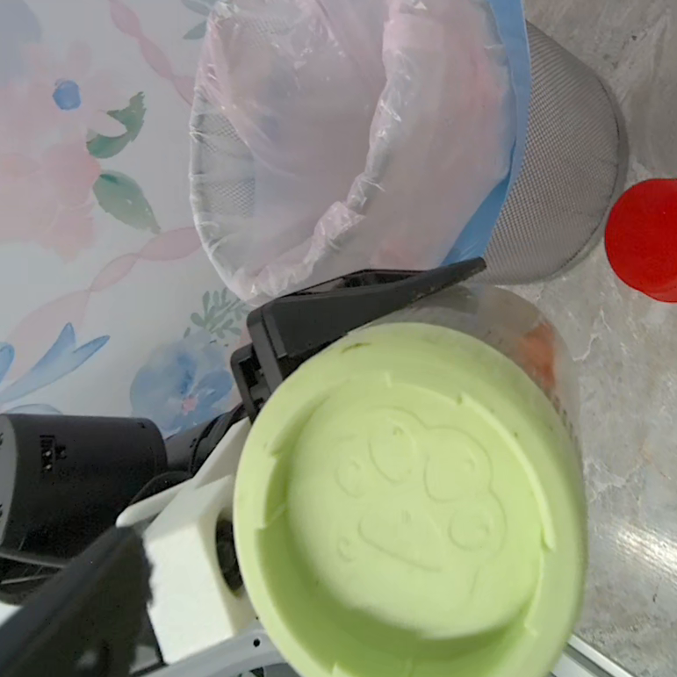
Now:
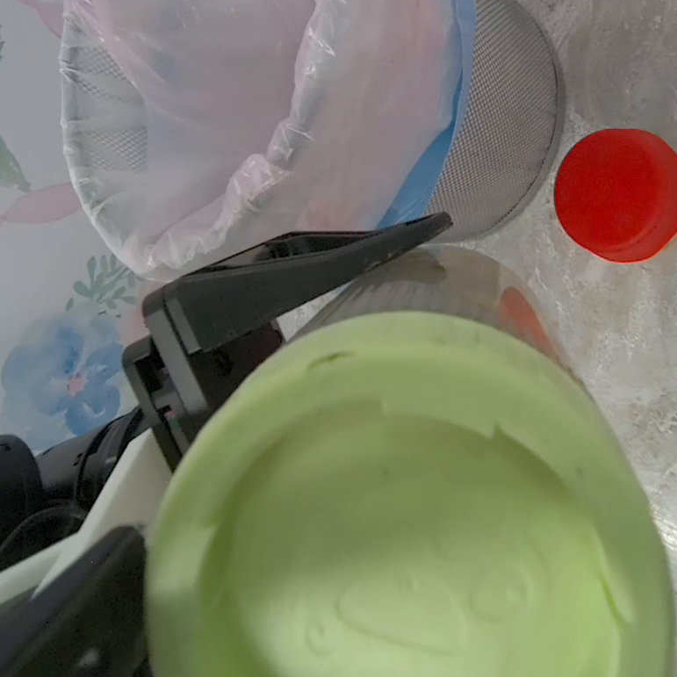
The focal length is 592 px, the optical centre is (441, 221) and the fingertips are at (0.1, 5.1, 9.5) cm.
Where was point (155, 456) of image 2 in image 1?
[247, 426]
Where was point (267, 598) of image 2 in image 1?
[312, 515]
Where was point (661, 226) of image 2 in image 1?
out of view
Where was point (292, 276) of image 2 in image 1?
[356, 301]
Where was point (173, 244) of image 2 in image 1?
[271, 276]
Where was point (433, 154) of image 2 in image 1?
[491, 202]
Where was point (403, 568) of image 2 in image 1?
[404, 503]
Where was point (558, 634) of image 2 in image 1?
[511, 563]
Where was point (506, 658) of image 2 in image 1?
[473, 578]
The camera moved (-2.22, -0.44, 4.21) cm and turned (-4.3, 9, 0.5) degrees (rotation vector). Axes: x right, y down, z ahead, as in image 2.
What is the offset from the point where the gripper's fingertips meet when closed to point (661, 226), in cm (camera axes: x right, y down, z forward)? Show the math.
In image 1: out of view, so can't triangulate
Estimated depth ≈ 31.9 cm
Right of the camera = (x - centre x) × depth / focal length = (661 - 441) × 31.9 / 592 = 11.9 cm
Down from the camera = (y - centre y) × depth / focal length = (226 - 221) × 31.9 / 592 = 0.3 cm
From the fingertips = (right, down, depth) - fingertips = (11.9, 0.3, 31.9) - (0.1, 5.1, 9.5) = (11.8, -4.8, 22.4) cm
Is that point where the fingertips would close? no
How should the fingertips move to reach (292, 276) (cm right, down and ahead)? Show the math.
In image 1: (356, 301)
Lens distortion: small
Without the rotation = (356, 301) rotated by (4.3, -9, -0.5) degrees = (260, 259)
Disparity in x = 260 - 292 = -32 px
Pixels from centre = 260 - 441 = -181 px
Depth = (focal length × move right - pixels from centre × move ahead) / disparity = (592 × (-2.22) - (-181) × 4.21) / (-32) = (-1314.24 - (-762.01)) / (-32) = -552.23 / (-32) = 17.3 cm
Right of the camera = (x - centre x) × depth / focal length = (292 - 441) × 17.3 / 592 = -4.4 cm
Down from the camera = (y - centre y) × depth / focal length = (276 - 221) × 17.3 / 592 = 1.6 cm
From the fingertips = (right, down, depth) - fingertips = (-4.4, 1.6, 17.3) - (0.1, 5.1, 9.5) = (-4.5, -3.5, 7.8) cm
Is that point where the fingertips would close? no
